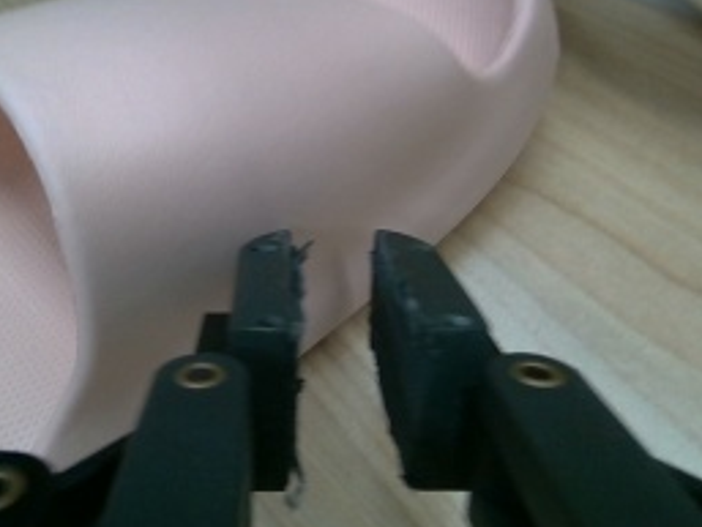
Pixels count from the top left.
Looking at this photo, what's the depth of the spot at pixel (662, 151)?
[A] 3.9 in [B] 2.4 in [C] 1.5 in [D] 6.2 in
[D]
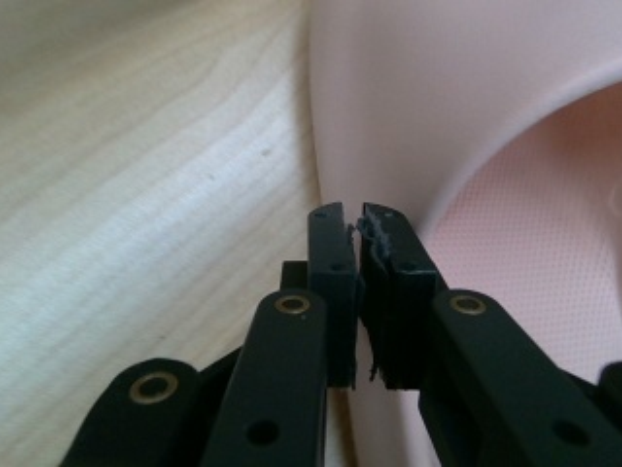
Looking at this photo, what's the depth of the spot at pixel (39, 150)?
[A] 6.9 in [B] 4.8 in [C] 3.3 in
[B]
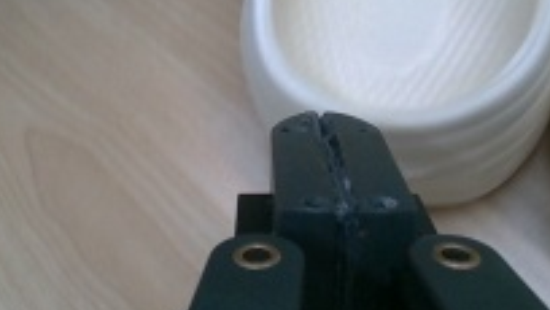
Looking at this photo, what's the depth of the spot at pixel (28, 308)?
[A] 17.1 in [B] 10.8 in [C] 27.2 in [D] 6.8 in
[D]
